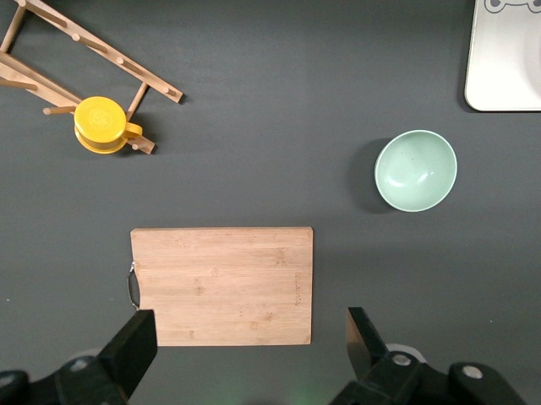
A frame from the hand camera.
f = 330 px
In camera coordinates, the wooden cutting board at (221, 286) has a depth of 24.2 inches.
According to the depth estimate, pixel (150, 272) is 24.0 inches from the camera.
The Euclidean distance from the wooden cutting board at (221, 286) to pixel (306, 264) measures 6.5 inches.
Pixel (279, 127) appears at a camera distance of 22.4 inches.
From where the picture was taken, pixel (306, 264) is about 23.9 inches away.
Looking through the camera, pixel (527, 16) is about 20.9 inches away.
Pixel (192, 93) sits 21.8 inches from the camera.
